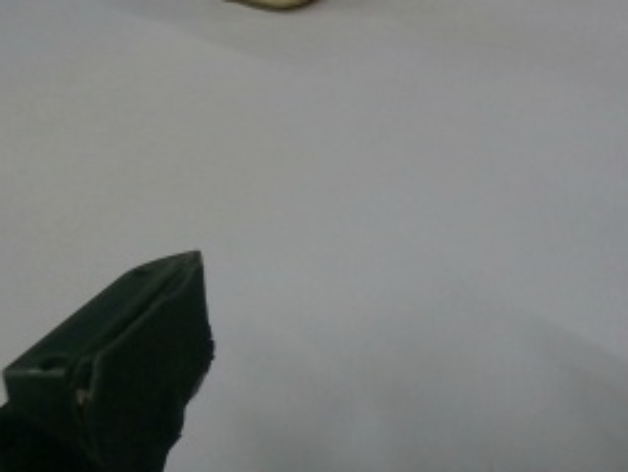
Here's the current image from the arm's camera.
measured depth of the spot at column 120, row 450: 0.06m
the spot at column 182, row 286–the spot at column 28, row 344 distance: 0.13m
farther object (the spot at column 415, row 435 | the spot at column 28, row 344): the spot at column 28, row 344
the spot at column 140, row 234 camera depth: 0.21m
distance the spot at column 271, row 440 to the spot at column 140, row 234: 0.10m
